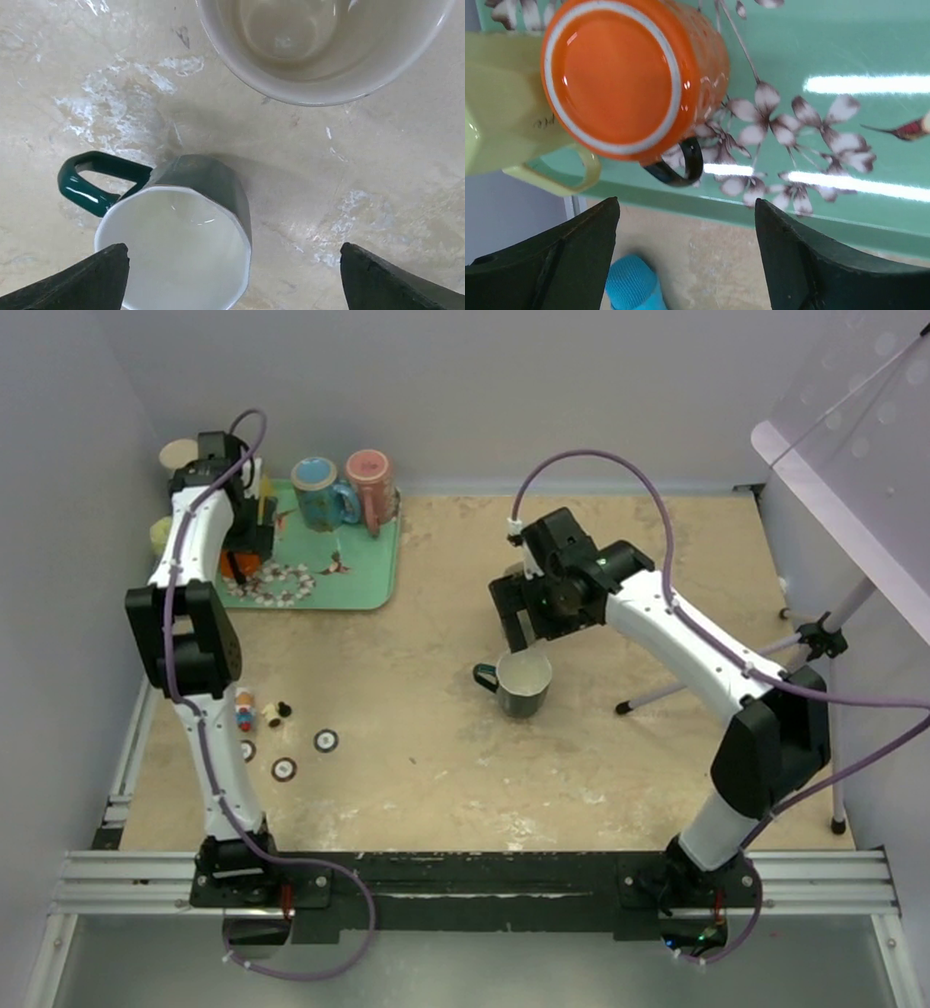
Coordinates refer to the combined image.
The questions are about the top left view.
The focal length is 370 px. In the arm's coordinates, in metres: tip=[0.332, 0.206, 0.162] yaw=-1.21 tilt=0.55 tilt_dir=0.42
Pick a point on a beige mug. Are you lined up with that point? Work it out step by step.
Beige mug: at (319, 41)
Spot straight below the gripper: (237, 214)
Error right in the image ≈ 0.054 m
Error up in the image ≈ 0.109 m
Image right, in the arm's axes = (cos(yaw), sin(yaw)) = (cos(-1.21), sin(-1.21)) = (0.353, -0.936)
Image up, in the arm's axes = (-sin(yaw), cos(yaw)) = (0.936, 0.353)
Move = error right × image right + error up × image up = 0.054 × (0.353, -0.936) + 0.109 × (0.936, 0.353) = (0.121, -0.012) m
Goal = tip + move = (0.332, 0.206) + (0.121, -0.012) = (0.453, 0.194) m
Length of the move = √(0.121² + (-0.012)²) = 0.122 m
Lined up (within 0.02 m)? 0.122 ≥ 0.02, so no
